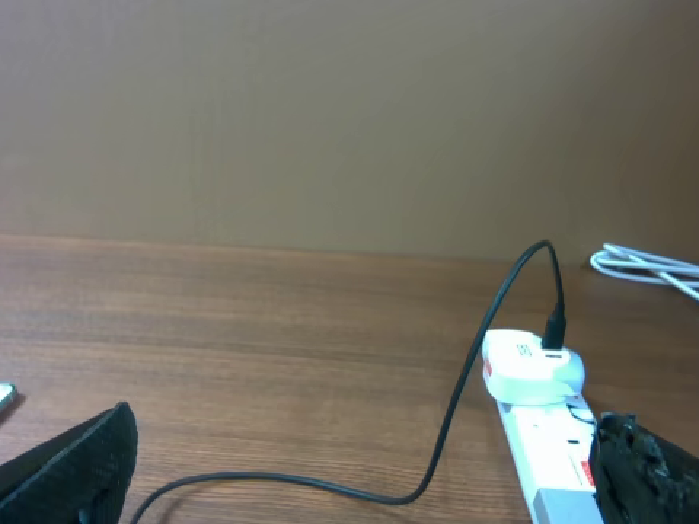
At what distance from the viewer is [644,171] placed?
0.58 m

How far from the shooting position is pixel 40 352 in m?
0.42

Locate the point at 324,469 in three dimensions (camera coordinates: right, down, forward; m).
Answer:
(-0.017, 0.139, 0.317)

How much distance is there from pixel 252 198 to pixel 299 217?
0.07m

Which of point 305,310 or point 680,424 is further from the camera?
point 305,310

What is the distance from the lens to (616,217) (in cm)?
61.4

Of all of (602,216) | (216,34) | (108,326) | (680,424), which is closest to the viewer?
(680,424)

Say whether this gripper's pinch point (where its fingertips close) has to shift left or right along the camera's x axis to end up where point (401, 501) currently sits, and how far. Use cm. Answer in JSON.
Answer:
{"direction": "right", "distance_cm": 3.0}

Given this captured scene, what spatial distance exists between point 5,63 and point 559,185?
2.253 feet

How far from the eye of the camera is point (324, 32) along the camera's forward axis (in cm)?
53.0

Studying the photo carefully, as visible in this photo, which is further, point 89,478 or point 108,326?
point 108,326

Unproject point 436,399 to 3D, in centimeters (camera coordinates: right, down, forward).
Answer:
(7.1, 11.3, 38.5)

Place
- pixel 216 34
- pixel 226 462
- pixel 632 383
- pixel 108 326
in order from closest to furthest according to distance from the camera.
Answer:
pixel 226 462 < pixel 632 383 < pixel 108 326 < pixel 216 34

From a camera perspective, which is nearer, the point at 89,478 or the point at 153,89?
the point at 89,478

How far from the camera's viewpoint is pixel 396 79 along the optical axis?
549mm

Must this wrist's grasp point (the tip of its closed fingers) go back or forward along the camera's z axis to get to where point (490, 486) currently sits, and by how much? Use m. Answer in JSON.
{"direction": "forward", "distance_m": 0.214}

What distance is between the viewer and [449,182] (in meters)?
0.60

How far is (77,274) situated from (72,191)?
13.5 cm

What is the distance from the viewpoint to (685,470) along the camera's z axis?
68 millimetres

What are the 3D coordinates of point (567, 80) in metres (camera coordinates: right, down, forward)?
(0.256, -0.213, 0.542)

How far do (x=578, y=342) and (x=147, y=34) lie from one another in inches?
22.72

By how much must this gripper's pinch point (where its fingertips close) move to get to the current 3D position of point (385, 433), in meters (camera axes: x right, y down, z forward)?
(0.024, 0.092, 0.254)

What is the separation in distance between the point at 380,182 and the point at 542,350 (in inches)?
12.71

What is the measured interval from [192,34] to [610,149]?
1.699 ft

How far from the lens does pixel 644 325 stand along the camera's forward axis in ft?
1.67

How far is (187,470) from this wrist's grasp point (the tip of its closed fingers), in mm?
264

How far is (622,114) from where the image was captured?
1.823ft
